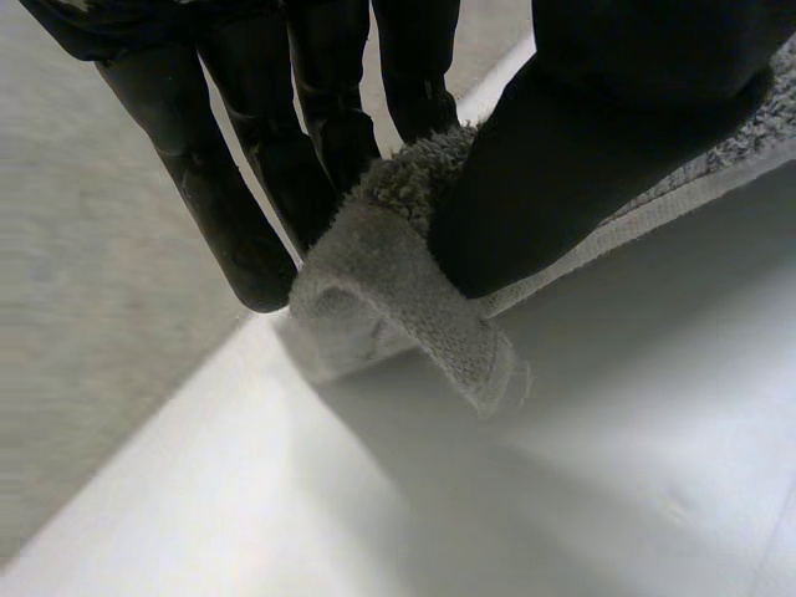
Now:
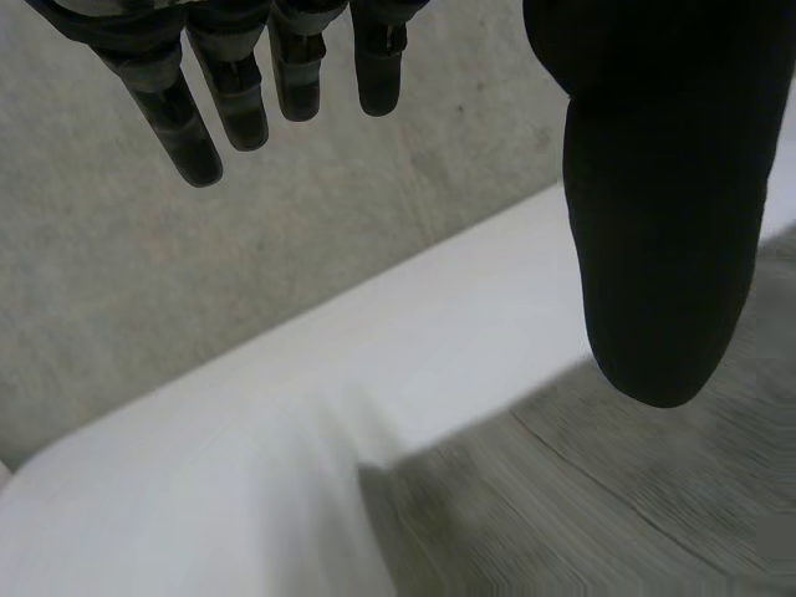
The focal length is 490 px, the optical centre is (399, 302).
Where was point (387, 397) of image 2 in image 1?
[302, 404]
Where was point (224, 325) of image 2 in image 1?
[124, 403]
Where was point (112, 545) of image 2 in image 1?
out of view
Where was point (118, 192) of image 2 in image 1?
out of view
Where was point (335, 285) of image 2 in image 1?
[232, 318]
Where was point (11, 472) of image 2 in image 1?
out of view
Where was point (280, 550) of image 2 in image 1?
out of view
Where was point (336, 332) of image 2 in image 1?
[243, 363]
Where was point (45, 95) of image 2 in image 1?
out of view
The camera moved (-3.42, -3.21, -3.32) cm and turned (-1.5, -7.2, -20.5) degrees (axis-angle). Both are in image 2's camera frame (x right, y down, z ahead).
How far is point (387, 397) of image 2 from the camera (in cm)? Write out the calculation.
Match in image 1: (302, 404)
Lens distortion: small
With the camera's turn undone = (302, 404) rotated by (1.5, 7.2, 20.5) degrees = (337, 360)
Parallax in x = 337 - 387 = -50 px
Pixels from centre = 337 - 399 = -62 px
Depth = (focal length * move right - pixels from centre * move ahead) / parallax = (490 * (-3.42) - (-62) * (-3.32)) / (-50) = (-1675.8 - 205.84) / (-50) = -1881.64 / (-50) = 37.6 cm
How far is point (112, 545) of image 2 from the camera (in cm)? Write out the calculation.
Match in image 1: out of view, so can't triangulate
Depth ≈ 34.6 cm
